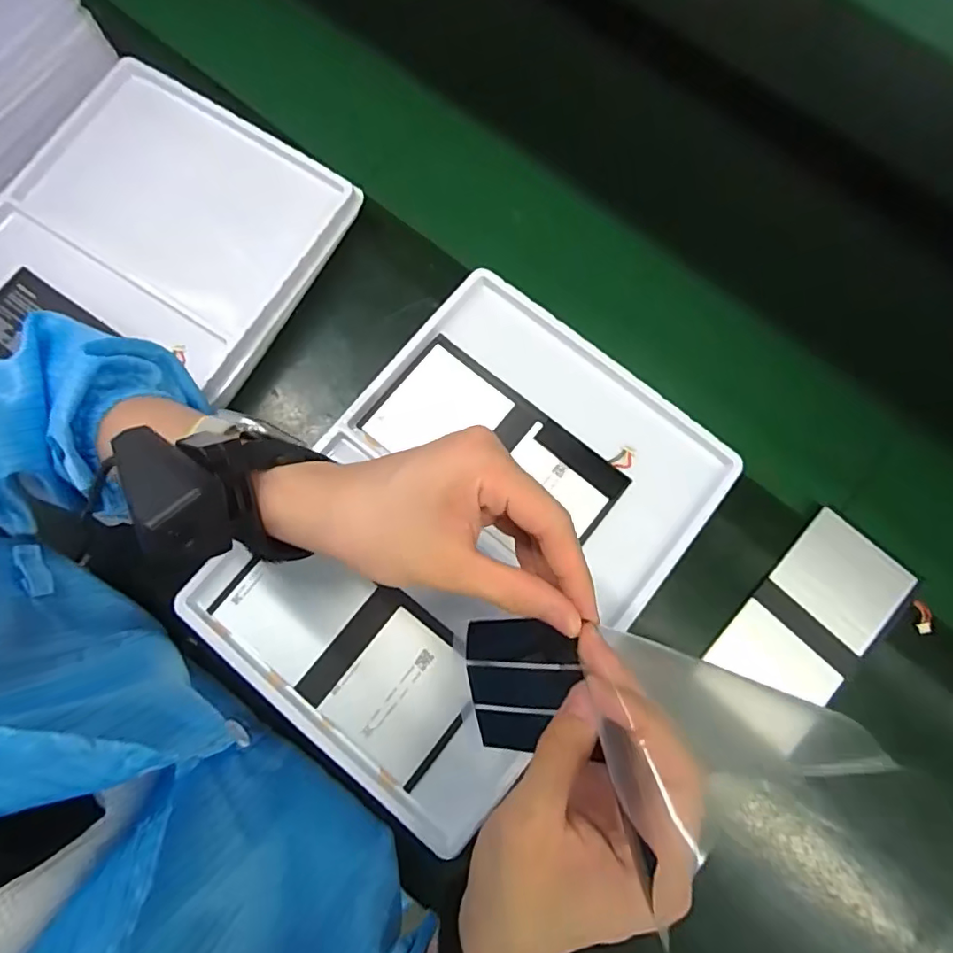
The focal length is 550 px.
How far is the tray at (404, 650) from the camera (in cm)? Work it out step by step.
Edges: (610, 357), (304, 739)
True size ~ 33.3 cm
Size in the image = sqrt((610 - 304)**2 + (739 - 357)**2) = 489 px
Distance from the camera = focal length * true size / size in the image = 550 * 33.3 / 489 = 37.5 cm
